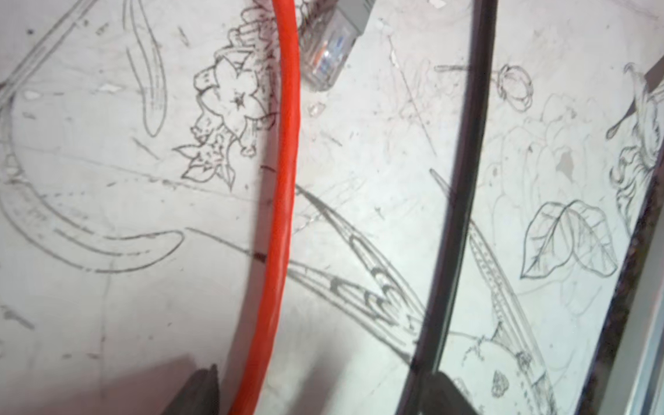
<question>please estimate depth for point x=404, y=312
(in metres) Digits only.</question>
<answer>0.133</answer>
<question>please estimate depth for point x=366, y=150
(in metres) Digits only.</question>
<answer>0.129</answer>
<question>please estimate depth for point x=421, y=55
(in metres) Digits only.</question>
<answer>0.143</answer>
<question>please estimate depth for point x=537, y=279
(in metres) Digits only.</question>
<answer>0.165</answer>
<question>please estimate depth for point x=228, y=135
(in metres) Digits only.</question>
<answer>0.107</answer>
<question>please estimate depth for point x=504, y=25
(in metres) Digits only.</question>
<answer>0.166</answer>
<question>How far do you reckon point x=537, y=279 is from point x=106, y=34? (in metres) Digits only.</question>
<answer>0.171</answer>
